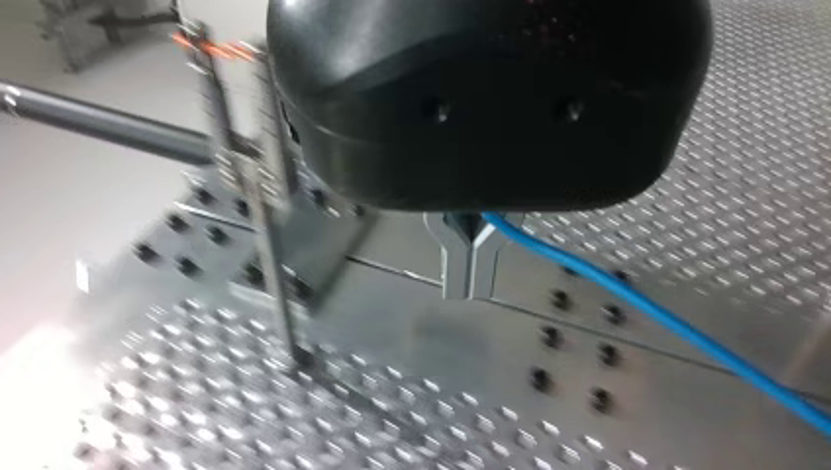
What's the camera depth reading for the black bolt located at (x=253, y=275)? 34.3 centimeters
